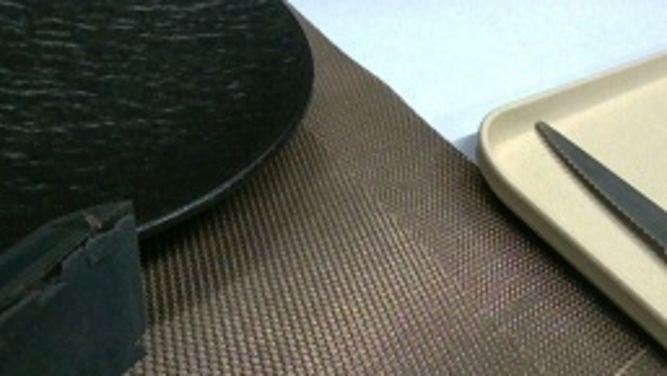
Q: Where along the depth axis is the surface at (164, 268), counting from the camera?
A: 0.157 meters
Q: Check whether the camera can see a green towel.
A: no
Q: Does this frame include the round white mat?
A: no
